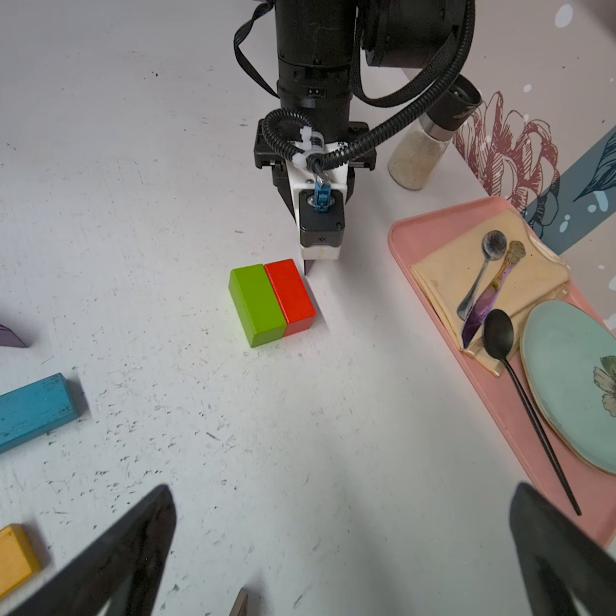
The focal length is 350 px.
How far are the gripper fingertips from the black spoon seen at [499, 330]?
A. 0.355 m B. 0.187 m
A
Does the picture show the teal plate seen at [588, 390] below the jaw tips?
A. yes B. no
B
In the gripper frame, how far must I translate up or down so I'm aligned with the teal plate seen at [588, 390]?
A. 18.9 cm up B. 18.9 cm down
B
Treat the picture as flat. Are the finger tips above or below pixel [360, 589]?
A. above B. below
A
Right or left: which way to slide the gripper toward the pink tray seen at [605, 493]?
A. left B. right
B
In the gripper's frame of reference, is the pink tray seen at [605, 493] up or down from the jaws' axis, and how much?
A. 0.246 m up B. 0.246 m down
B
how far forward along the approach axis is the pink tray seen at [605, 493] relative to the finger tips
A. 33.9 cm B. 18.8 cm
B
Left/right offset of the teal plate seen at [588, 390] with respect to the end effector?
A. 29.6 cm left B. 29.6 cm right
B
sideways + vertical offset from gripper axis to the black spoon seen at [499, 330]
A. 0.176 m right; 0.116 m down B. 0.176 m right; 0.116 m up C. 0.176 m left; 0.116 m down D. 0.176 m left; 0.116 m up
A
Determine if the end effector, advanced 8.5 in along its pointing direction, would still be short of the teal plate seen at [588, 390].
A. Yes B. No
A
